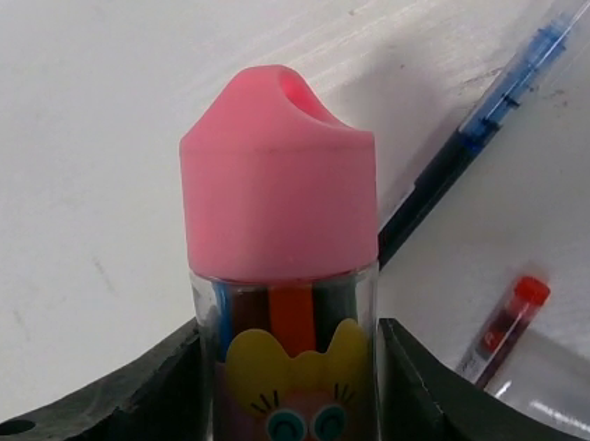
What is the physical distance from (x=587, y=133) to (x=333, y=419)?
10.3cm

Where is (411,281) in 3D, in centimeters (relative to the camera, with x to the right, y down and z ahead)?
(3.8, 2.0, 17.8)

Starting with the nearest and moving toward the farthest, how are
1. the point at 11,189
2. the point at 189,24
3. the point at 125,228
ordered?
1. the point at 189,24
2. the point at 125,228
3. the point at 11,189

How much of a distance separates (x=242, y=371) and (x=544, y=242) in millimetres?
99

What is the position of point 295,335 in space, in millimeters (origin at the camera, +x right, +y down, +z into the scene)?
(0, 24, 112)

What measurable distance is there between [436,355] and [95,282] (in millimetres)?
144

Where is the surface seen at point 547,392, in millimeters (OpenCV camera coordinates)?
(81, 55, 168)

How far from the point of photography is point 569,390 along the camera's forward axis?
16.5 centimetres

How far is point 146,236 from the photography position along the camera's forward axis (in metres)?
0.218

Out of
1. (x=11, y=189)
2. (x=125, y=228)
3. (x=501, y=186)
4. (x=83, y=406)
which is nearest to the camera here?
(x=83, y=406)

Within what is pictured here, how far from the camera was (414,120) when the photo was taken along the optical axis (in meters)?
0.166

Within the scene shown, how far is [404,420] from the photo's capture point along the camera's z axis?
95mm

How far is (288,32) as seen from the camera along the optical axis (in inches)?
6.89

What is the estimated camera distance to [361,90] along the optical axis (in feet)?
0.557

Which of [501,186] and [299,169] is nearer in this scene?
[299,169]

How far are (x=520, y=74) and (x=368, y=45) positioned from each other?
45 millimetres

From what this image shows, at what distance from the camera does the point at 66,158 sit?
22.5 cm

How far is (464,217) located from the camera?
16.6 centimetres

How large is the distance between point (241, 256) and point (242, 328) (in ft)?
0.050

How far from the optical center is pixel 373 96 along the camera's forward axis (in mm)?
169

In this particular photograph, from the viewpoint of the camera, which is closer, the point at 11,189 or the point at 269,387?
the point at 269,387

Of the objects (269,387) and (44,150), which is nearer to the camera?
(269,387)

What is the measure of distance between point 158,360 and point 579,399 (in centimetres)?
13.3
